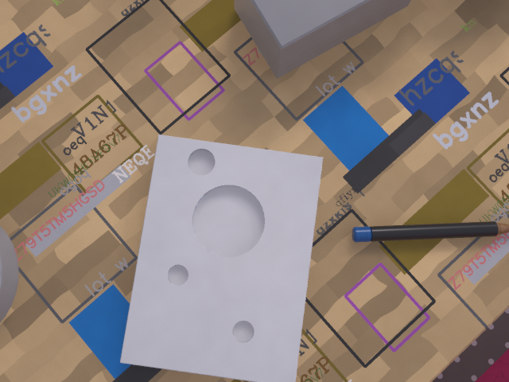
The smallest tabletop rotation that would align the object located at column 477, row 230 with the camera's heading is 84 degrees.
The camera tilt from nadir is 8 degrees.
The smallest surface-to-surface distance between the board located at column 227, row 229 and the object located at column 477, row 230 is 0.027 m.
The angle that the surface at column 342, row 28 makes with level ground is 90 degrees.
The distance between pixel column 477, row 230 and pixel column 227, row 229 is 0.168 m.
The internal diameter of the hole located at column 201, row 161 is 0.018 m.
